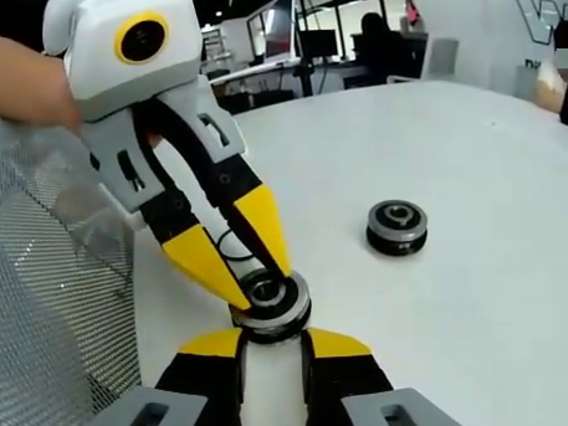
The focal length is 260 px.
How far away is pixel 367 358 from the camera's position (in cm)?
8.1

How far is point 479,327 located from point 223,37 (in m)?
5.17

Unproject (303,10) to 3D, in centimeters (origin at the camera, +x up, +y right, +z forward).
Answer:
(334.5, 36.7, 341.1)

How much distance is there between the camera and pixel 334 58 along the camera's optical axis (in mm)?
2430

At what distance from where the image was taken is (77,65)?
0.07 m

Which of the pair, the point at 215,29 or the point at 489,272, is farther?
the point at 215,29

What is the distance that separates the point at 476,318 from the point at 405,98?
0.62 meters

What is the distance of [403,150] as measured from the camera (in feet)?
0.99

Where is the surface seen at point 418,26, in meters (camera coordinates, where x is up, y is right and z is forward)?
(1.650, 1.235, 1.697)

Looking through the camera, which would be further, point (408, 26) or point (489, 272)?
point (408, 26)

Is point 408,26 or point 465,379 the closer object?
point 465,379

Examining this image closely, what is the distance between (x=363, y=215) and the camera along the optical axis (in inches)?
8.01

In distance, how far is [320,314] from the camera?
13.5cm

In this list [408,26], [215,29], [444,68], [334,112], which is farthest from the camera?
[215,29]

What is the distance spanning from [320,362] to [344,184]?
0.632 ft

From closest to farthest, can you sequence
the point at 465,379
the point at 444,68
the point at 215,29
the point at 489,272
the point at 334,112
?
the point at 465,379, the point at 489,272, the point at 334,112, the point at 444,68, the point at 215,29

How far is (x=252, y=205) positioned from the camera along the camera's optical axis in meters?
0.13

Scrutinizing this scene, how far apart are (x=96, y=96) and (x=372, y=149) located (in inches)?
11.94

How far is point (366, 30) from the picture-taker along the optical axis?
5.874 feet

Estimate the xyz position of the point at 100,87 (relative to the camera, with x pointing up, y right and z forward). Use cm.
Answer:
(5.8, -8.6, 9.0)

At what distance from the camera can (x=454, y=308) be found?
11.7cm

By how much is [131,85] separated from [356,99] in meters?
0.60

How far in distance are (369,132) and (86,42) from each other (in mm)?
380
